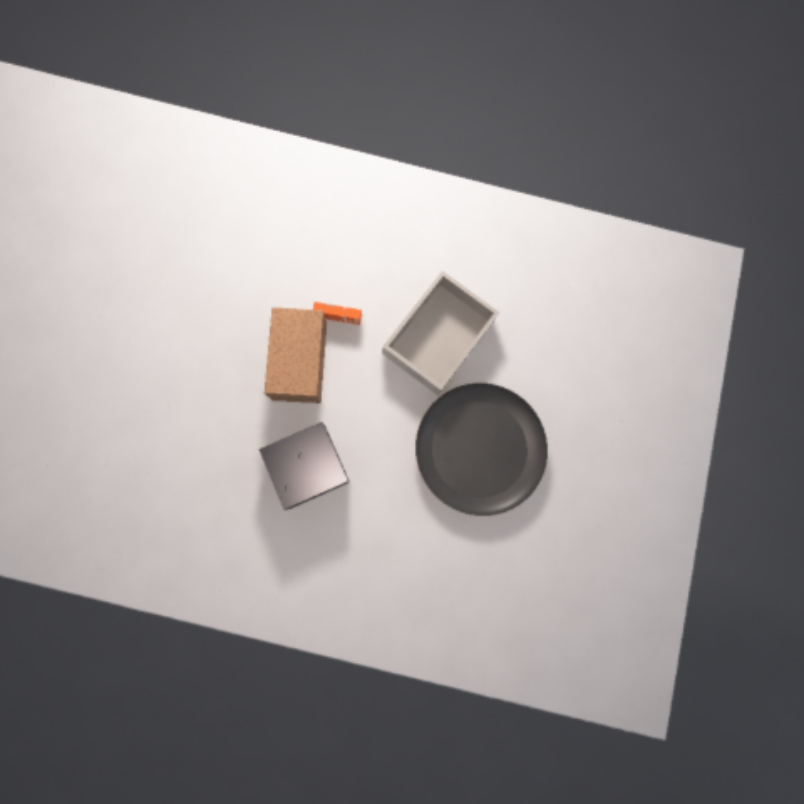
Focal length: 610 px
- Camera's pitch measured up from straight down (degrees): 9
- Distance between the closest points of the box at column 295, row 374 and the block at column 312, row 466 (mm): 33
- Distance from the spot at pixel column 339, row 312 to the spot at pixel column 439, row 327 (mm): 147
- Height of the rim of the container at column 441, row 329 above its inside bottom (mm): 38
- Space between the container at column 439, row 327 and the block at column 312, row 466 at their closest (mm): 132
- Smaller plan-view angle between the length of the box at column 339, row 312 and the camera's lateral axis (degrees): 9
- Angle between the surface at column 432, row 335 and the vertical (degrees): 90
